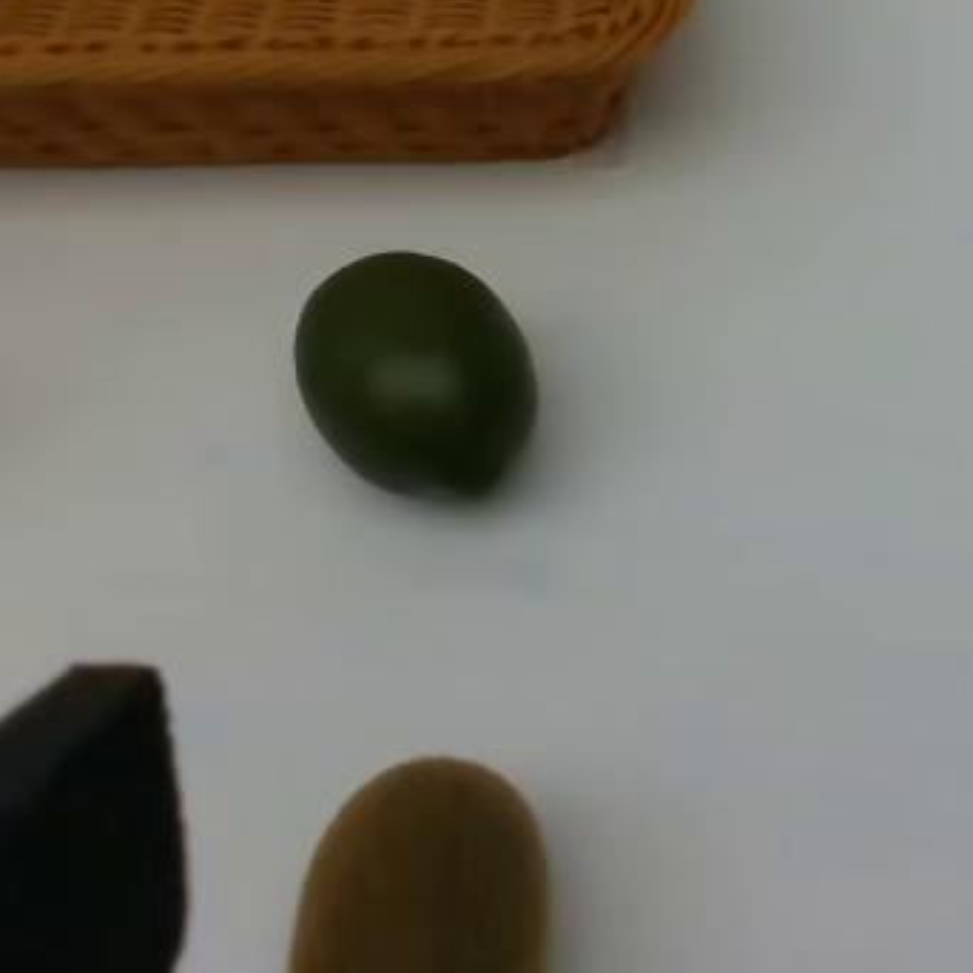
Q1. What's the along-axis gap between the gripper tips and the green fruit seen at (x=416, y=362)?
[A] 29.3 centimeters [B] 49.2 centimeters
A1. A

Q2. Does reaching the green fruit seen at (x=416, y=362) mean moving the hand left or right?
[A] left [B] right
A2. A

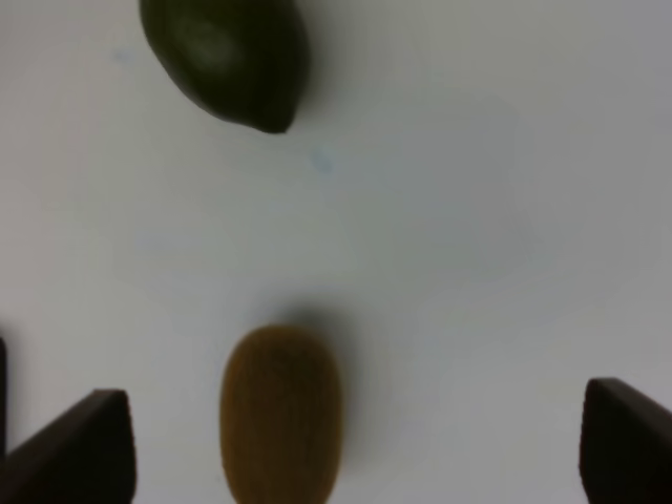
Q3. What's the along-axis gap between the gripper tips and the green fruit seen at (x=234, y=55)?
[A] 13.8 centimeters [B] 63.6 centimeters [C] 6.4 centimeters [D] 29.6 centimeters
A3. A

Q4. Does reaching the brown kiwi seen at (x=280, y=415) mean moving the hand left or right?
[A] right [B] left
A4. B

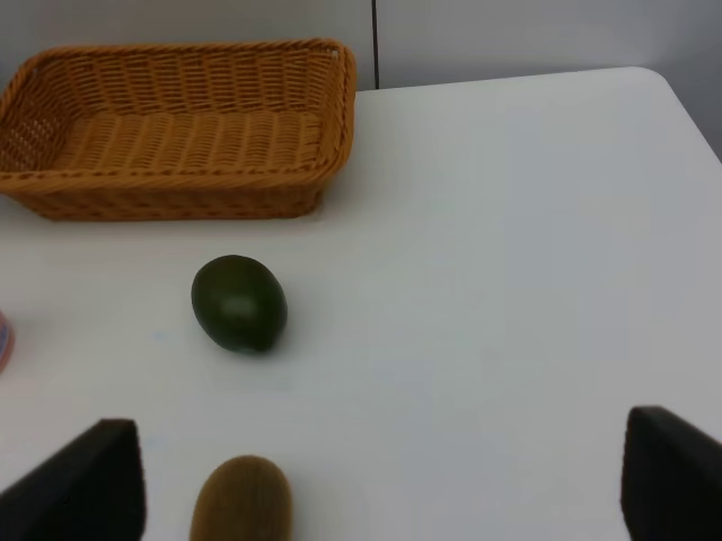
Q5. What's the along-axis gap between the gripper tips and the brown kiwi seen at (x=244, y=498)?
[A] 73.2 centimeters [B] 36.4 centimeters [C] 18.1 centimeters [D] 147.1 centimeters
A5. C

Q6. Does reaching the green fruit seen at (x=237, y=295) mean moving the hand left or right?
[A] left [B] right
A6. A

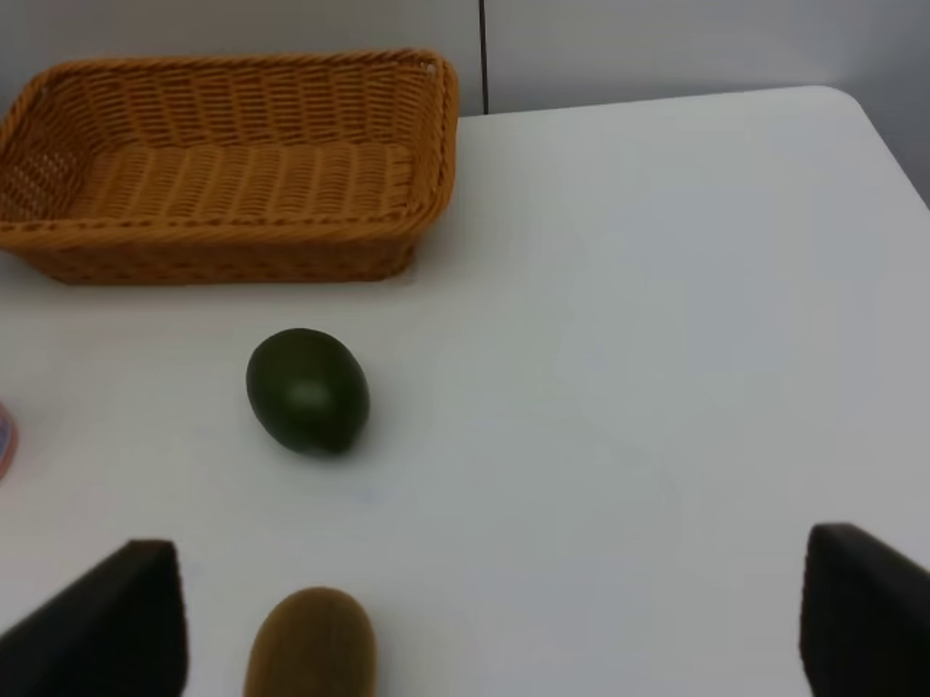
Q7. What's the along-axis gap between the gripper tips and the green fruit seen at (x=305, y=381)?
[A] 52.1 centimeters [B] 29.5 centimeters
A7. B

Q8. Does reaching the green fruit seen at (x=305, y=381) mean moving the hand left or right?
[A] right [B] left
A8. B

